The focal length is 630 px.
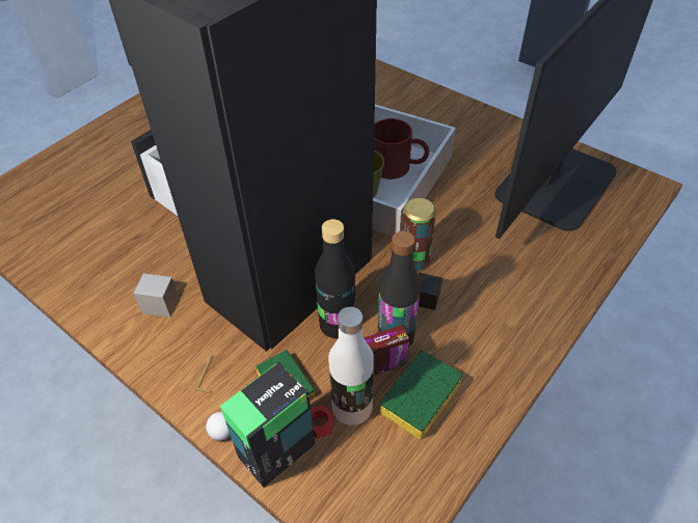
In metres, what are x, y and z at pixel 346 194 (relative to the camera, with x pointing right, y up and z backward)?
(-0.004, 0.101, -0.952)

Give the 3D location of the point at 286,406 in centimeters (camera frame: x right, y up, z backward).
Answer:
(-7.8, -17.9, -78.1)

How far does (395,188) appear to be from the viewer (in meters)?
1.257

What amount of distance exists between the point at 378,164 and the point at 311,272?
329mm

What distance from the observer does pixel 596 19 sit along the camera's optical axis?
3.045 feet

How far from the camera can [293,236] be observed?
0.896 metres

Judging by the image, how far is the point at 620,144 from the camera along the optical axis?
2.276 metres

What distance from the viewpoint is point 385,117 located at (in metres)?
1.322

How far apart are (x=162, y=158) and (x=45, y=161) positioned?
2.116 feet

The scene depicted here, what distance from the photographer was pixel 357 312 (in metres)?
0.779

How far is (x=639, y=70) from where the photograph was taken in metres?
2.576

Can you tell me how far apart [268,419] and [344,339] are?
0.441 ft

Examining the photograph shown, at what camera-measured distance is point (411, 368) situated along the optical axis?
95.7 cm

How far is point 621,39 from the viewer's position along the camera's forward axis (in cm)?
112.8

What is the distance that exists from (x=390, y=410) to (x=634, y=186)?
0.702m

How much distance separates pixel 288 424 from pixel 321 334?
246mm

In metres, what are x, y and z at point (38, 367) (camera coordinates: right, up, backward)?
(-0.847, -0.291, -1.704)

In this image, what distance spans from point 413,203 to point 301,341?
290 mm
